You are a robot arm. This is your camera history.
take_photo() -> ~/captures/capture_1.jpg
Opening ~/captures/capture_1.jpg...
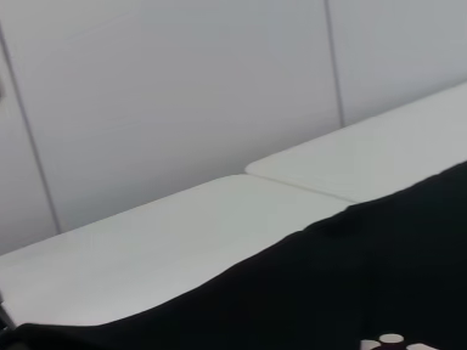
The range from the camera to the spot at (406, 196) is 67.7 cm.
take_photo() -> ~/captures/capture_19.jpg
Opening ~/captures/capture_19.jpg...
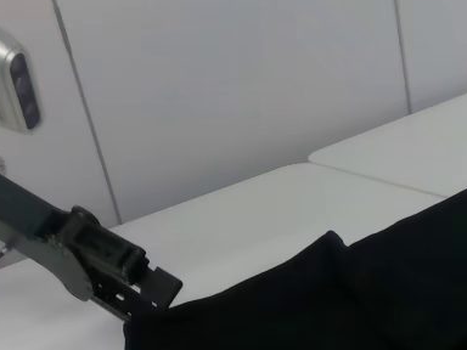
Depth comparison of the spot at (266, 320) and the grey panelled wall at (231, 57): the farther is the grey panelled wall at (231, 57).
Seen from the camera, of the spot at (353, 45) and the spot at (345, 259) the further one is the spot at (353, 45).
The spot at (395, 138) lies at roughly 85.4 cm from the camera.
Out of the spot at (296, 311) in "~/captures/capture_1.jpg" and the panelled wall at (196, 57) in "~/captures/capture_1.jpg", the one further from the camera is the panelled wall at (196, 57) in "~/captures/capture_1.jpg".
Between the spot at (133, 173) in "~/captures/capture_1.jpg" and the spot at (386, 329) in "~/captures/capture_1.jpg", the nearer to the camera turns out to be the spot at (386, 329) in "~/captures/capture_1.jpg".
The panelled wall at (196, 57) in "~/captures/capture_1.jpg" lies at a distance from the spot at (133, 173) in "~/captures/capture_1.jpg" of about 15.5 cm.
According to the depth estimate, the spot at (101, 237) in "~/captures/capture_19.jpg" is 46.0 cm from the camera.
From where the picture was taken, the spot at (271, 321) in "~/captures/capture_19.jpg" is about 48.7 cm away.
